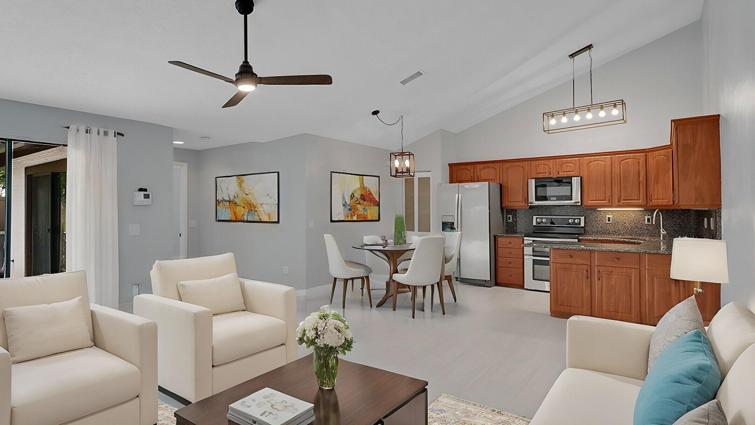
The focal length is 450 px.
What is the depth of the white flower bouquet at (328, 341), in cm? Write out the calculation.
Edges: (303, 320), (334, 386)
Real size ≈ 33.0 cm
Apparent size = √((334 - 303)² + (386 - 320)²) = 73 px
Depth = focal length · real size / apparent size = 450 · 33.0 / 73 = 203.4 cm
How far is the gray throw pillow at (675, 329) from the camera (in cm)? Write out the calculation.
Edges: (693, 296), (649, 368)
Real size ≈ 38.1 cm
Apparent size = √((693 - 649)² + (368 - 296)²) = 84 px
Depth = focal length · real size / apparent size = 450 · 38.1 / 84 = 204.1 cm
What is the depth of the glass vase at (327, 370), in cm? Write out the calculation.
Edges: (325, 347), (325, 388)
Real size ≈ 18.8 cm
Apparent size = 388 - 347 = 41 px
Depth = focal length · real size / apparent size = 450 · 18.8 / 41 = 206.3 cm
